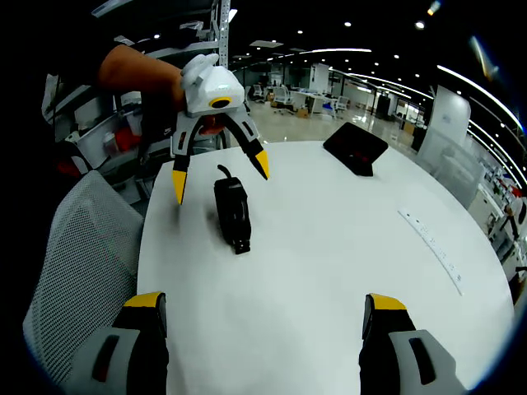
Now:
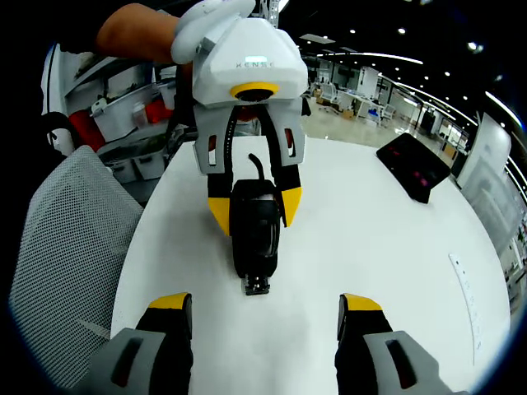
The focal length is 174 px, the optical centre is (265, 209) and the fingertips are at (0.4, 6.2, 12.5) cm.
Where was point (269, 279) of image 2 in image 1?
[248, 240]
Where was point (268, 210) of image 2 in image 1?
[238, 192]
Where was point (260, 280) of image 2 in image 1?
[243, 241]
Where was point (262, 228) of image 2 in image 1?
[236, 204]
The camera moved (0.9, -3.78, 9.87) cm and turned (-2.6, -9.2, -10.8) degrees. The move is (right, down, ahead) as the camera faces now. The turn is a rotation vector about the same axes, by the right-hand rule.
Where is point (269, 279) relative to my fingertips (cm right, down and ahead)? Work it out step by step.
Same point in image 1: (248, 240)
Lens distortion: small
With the camera's turn undone = (248, 240) rotated by (2.6, 9.2, 10.8) degrees = (271, 231)
Parallax in y = 231 − 279 = -48 px
Pixels from centre = 231 − 209 = 22 px
Depth = (focal length × move down − pixels from centre × move ahead) / parallax = (174 × (-3.78) − 22 × 9.87) / (-48) = (-657.72 − 217.14) / (-48) = -874.86 / (-48) = 18.2 cm
Right of the camera ≈ 0.4 cm
Down from the camera ≈ 7.7 cm
Offset = (right, down, depth) − fingertips = (0.4, 7.7, 18.2) − (0.4, 6.2, 12.5) = (0.0, 1.5, 5.7) cm
If I closed now, would that point be between the fingertips? no
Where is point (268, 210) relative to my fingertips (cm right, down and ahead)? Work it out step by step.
Same point in image 1: (238, 192)
Lens distortion: small
With the camera's turn undone = (238, 192) rotated by (2.6, 9.2, 10.8) degrees = (270, 182)
Parallax in y = 182 − 210 = -28 px
Pixels from centre = 182 − 209 = -27 px
Depth = (focal length × move down − pixels from centre × move ahead) / parallax = (174 × (-3.78) − (-27) × 9.87) / (-28) = (-657.72 − (-266.49)) / (-28) = -391.23 / (-28) = 14.0 cm
Right of the camera = (x − centre x) × depth / focal length = (268 − 265) × 14.0 / 174 = 0.2 cm
Down from the camera = (y − centre y) × depth / focal length = (210 − 209) × 14.0 / 174 = 0.1 cm
Offset = (right, down, depth) − fingertips = (0.2, 0.1, 14.0) − (0.4, 6.2, 12.5) = (-0.2, -6.1, 1.5) cm
If I closed now, would that point be between the fingertips? no
